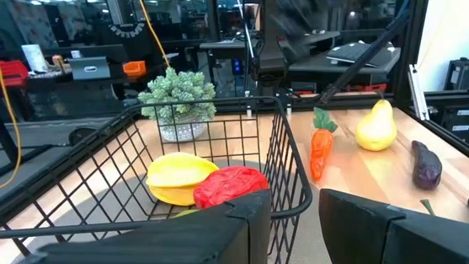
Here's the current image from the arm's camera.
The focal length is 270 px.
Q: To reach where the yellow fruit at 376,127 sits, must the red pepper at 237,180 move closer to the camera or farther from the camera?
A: Farther.
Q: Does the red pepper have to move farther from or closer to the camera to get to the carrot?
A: Farther.
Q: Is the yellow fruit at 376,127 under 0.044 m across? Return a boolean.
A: False
